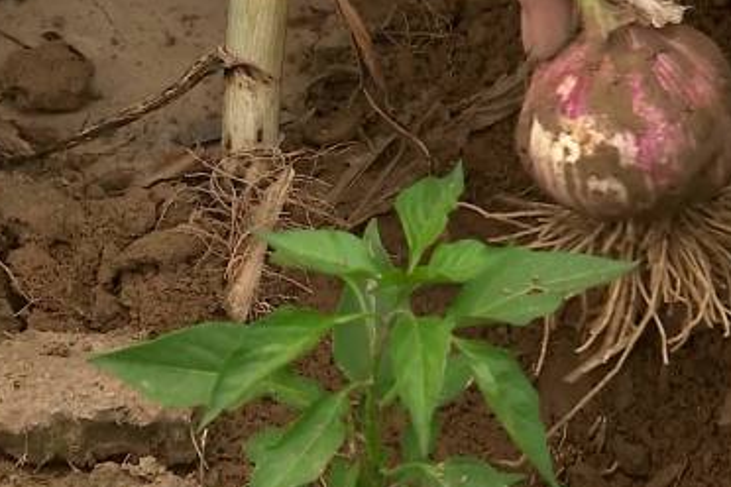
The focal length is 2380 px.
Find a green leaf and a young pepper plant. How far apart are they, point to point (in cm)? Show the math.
Green leaf: at (529, 285), depth ≈ 54.9 cm
Young pepper plant: at (380, 415), depth ≈ 56.3 cm
Offset across the image ≈ 4.7 cm
Depth offset = 56.3 - 54.9 = 1.4 cm
Total distance = sqrt(offset across the image^2 + depth offset^2) = sqrt(4.7^2 + 1.4^2) = 4.9 cm
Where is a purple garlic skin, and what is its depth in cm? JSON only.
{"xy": [631, 122], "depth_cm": 65.0}
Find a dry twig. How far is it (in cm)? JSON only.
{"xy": [138, 107], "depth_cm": 70.9}
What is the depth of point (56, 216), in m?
0.692
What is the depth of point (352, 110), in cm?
75.7
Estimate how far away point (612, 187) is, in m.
0.663
